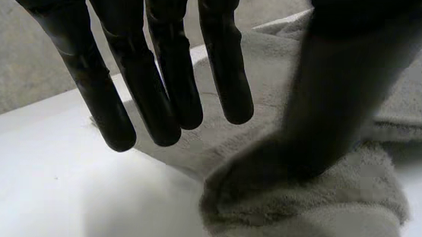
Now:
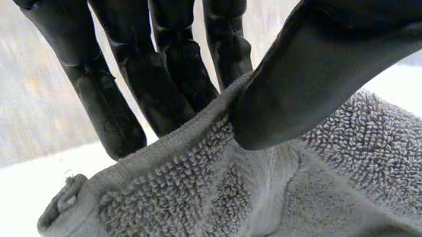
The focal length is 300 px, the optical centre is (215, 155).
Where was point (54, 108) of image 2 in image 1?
[2, 50]
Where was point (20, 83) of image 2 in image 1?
out of view
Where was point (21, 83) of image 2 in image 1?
out of view
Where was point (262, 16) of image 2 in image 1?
out of view
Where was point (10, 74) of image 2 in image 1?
out of view
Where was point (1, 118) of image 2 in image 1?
out of view
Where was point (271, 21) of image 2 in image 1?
out of view
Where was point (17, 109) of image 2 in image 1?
out of view
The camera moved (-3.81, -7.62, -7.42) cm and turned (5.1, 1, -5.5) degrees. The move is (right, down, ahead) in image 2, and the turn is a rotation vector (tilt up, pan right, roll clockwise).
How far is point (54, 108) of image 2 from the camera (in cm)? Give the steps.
Match in image 1: (2, 50)
Lens distortion: small
Without the rotation = (2, 50) rotated by (-5.1, -1, 5.5) degrees = (10, 58)
Disparity in y = 58 − 108 = -50 px
Pixels from centre = 58 − 155 = -97 px
Depth = (focal length × move down − pixels from centre × move ahead) / disparity = (300 × (-7.62) − (-97) × (-7.42)) / (-50) = (-2286 − 719.74) / (-50) = -3005.74 / (-50) = 60.1 cm
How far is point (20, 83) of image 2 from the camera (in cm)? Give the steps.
Match in image 1: out of view, so can't triangulate
Depth ≈ 55.6 cm
